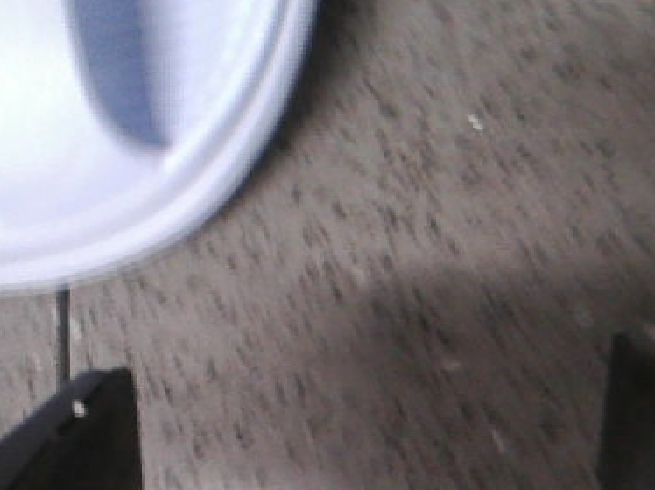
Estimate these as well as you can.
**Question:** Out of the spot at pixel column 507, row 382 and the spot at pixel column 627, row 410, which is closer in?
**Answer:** The spot at pixel column 627, row 410.

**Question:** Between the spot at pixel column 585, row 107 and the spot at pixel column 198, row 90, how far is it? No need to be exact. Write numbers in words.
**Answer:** Eighty millimetres.

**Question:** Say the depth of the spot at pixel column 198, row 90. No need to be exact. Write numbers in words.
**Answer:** One hundred seventy-four millimetres.

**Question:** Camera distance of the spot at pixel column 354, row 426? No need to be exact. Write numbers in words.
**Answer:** One hundred eighty-one millimetres.

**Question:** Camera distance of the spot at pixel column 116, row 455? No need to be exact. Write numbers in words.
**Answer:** One hundred nine millimetres.

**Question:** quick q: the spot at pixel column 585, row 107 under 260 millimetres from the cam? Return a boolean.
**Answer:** True

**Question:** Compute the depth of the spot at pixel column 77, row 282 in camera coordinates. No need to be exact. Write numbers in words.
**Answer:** Two hundred millimetres.

